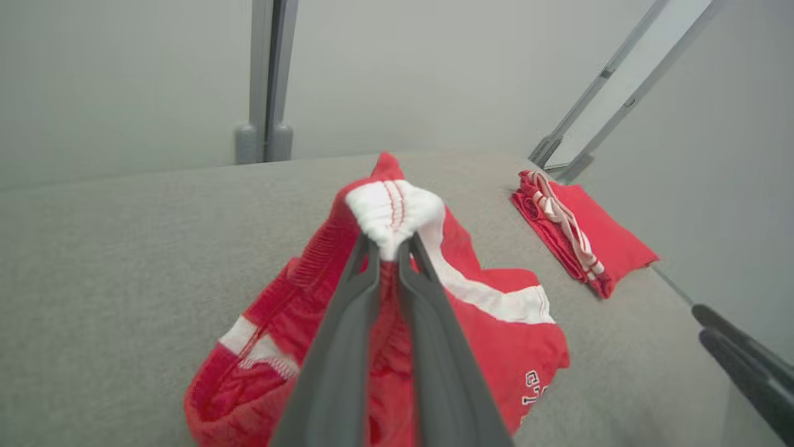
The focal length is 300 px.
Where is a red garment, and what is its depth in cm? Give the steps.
Location: (599, 252)
Edges: (520, 181), (624, 275)
Size in pixels = sqrt((624 - 520)^2 + (275 - 181)^2) = 140 px
Physical size ≈ 17.9 cm
Depth = focal length * physical size / size in pixels = 300 * 17.9 / 140 = 38.4 cm
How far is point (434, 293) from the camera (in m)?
0.077
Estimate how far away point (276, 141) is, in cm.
61.4
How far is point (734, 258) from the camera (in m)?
0.793
